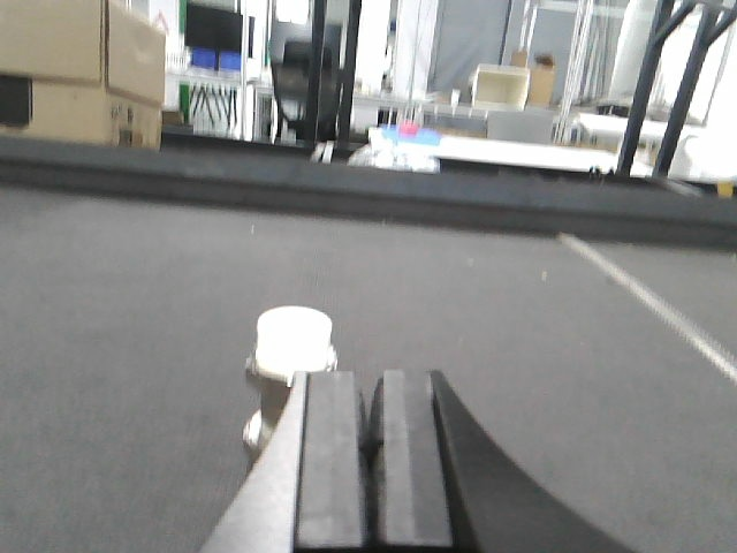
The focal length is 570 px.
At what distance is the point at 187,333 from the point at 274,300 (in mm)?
107

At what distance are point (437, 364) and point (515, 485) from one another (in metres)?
0.391

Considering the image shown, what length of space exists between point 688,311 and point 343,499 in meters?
0.673

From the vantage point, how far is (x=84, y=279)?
568mm

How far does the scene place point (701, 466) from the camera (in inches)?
14.43

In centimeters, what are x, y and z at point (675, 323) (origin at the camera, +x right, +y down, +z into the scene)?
(32.5, 6.9, 60.7)

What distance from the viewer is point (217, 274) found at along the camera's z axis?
600mm

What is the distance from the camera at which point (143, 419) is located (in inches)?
13.65

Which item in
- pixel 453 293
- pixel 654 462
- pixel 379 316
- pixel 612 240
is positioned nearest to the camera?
pixel 654 462

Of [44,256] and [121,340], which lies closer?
[121,340]

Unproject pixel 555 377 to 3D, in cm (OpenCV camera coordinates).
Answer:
(15.4, 9.8, 46.8)

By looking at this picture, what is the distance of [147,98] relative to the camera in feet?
3.517

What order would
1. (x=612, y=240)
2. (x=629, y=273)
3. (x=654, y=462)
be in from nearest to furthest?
(x=654, y=462) < (x=629, y=273) < (x=612, y=240)

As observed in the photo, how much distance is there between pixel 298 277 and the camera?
2.040 feet

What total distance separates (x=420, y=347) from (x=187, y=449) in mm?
223

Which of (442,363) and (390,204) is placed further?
(390,204)

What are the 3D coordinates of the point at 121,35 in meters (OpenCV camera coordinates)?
(-0.400, -0.362, 0.933)

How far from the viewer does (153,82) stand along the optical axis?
1.089 meters

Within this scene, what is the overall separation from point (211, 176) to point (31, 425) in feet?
2.120

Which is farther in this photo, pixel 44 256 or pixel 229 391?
pixel 44 256

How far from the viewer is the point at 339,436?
0.305ft

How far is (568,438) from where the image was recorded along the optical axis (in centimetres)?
39.2

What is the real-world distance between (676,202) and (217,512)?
929mm
